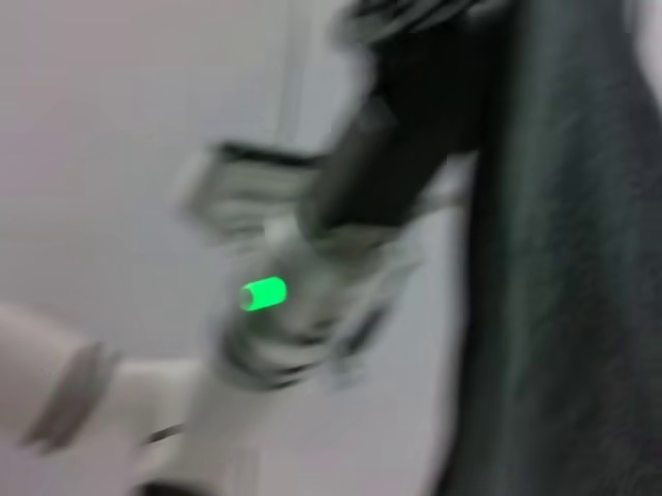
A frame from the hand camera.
From where this photo was taken, how far away is the spot at pixel (47, 107)? Roughly is fine. Say it as you would aloud. Answer: sixty-two centimetres
How far would I have to move to get from the spot at pixel (296, 461) to the spot at pixel (276, 88) in a straight line? Roughly is fine. Say it as you would aloud. Answer: thirty-nine centimetres
please estimate depth for the spot at pixel (296, 461)
Roughly is fine. Say it as you would aloud. Answer: sixty-five centimetres
The spot at pixel (276, 88) is how far from the camera? Roughly is fine. Say it as you would aloud. Answer: sixty-six centimetres
Estimate the camera's range to the spot at pixel (149, 204). Roughly is fine. Say it as you would aloud. Answer: sixty-four centimetres
depth from camera for the spot at pixel (91, 44)
Roughly is fine. Say it as you would aloud. Answer: sixty-three centimetres
If I'm looking through this camera, how far away is the spot at pixel (63, 109)? Roughly is fine. Say it as you would aloud. Answer: sixty-two centimetres
